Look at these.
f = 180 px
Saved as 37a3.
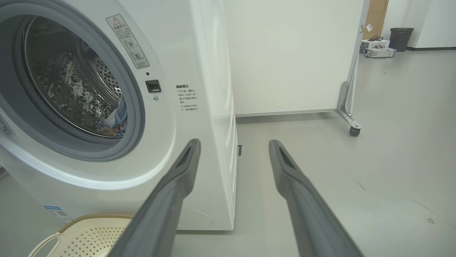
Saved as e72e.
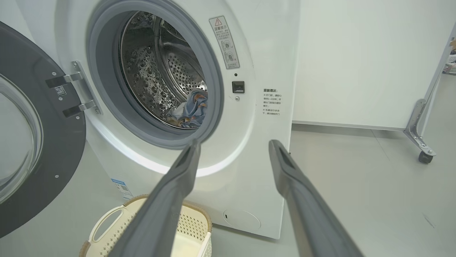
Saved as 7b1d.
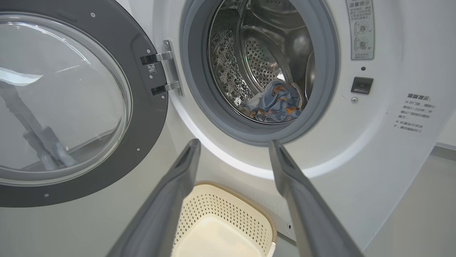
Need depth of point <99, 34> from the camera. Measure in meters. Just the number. 0.292
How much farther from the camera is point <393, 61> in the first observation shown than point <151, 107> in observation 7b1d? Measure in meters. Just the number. 1.413
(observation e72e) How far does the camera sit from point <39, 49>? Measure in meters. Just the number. 0.321
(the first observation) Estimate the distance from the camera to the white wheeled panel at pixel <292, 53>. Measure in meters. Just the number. 0.789
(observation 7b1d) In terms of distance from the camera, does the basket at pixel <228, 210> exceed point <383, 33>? Yes.
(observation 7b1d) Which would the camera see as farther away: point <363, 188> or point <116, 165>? point <116, 165>
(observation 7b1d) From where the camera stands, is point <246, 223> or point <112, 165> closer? point <112, 165>
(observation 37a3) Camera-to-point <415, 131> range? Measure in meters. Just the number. 0.796
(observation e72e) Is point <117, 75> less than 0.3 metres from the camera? No.
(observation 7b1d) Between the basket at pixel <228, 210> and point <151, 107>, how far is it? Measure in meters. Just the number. 0.355
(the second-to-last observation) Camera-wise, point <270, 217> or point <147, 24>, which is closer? point <270, 217>
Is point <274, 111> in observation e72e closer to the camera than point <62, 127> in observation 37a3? Yes.
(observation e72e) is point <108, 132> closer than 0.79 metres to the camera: Yes.
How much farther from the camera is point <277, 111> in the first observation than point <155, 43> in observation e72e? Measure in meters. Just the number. 0.338
